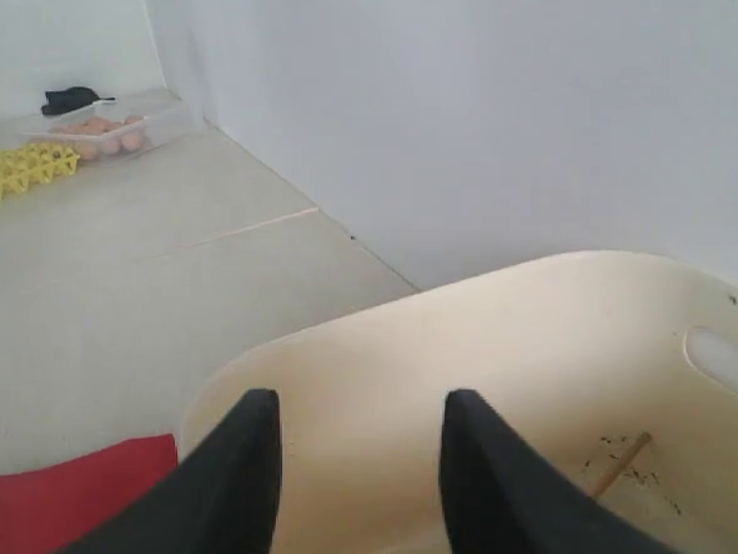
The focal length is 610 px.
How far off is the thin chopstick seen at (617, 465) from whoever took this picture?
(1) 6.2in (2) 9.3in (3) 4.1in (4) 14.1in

4

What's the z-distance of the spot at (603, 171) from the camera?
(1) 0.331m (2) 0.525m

1

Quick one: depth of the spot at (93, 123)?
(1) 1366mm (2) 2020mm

1

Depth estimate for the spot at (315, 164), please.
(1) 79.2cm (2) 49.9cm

1

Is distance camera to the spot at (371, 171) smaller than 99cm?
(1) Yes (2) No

1

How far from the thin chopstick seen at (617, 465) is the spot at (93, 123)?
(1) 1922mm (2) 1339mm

2

